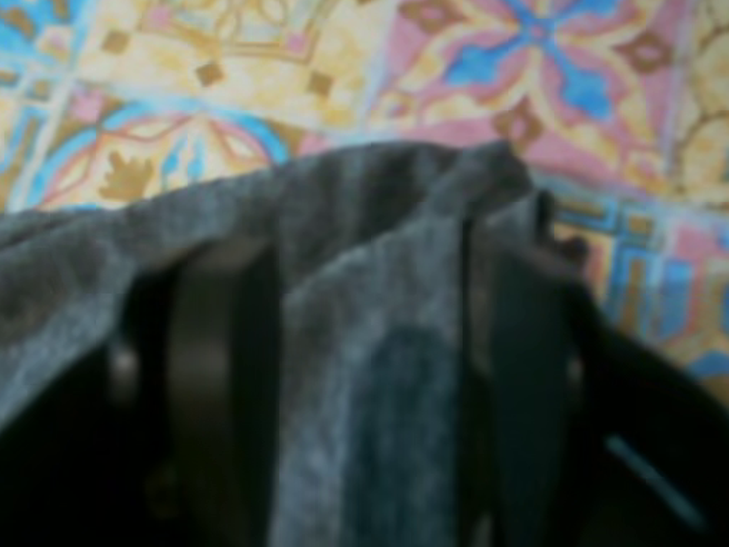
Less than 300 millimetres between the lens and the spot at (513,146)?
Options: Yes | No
Yes
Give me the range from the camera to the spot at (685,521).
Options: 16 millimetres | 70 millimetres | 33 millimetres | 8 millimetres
70 millimetres
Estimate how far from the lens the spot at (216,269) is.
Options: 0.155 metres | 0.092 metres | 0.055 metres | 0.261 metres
0.092 metres
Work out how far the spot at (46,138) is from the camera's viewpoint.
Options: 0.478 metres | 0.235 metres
0.235 metres
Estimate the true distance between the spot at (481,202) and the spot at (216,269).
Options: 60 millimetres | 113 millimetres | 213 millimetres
113 millimetres
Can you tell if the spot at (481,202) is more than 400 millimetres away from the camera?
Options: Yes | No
No
